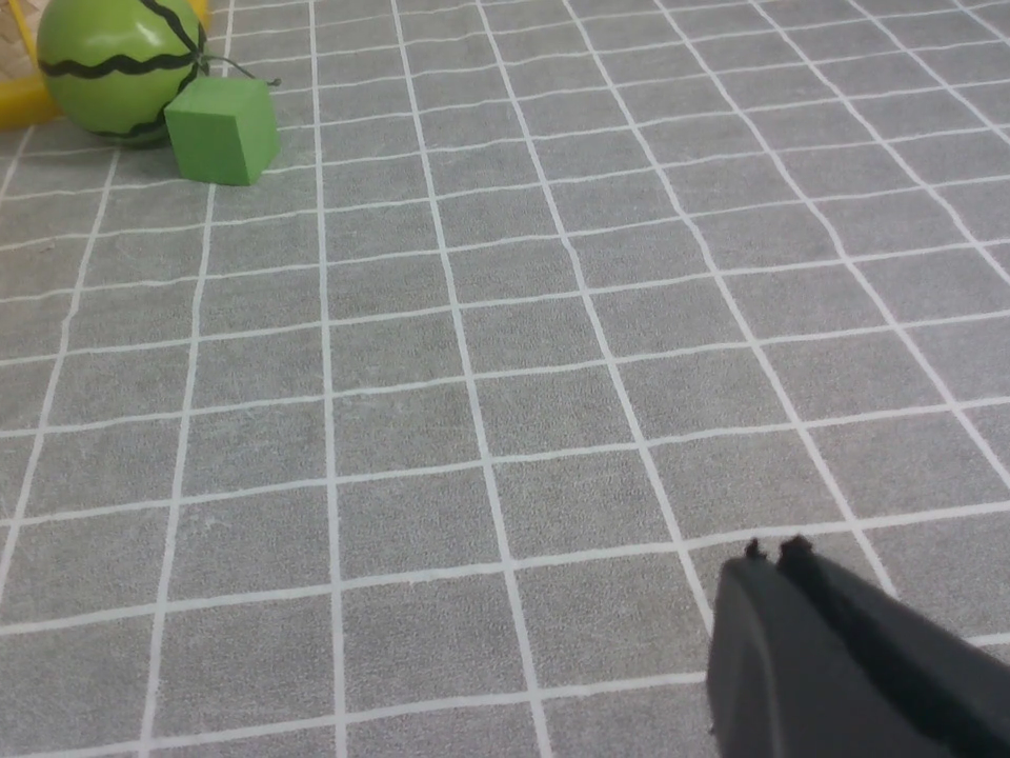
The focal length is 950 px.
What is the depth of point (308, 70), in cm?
50.7
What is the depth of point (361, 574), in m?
0.265
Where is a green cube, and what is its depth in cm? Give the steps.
Pixel: (222, 114)
Edges: (168, 131), (277, 131)
Size in pixels = 277 - 168 = 109 px
True size: about 4.8 cm
Depth = focal length * true size / size in pixels = 950 * 4.8 / 109 = 41.8 cm
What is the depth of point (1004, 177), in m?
0.357
